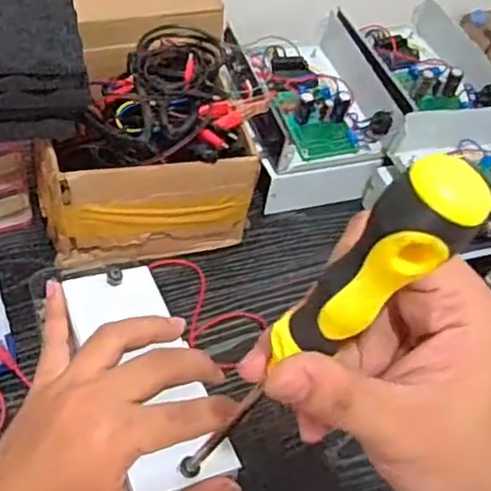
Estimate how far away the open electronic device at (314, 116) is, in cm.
77.4
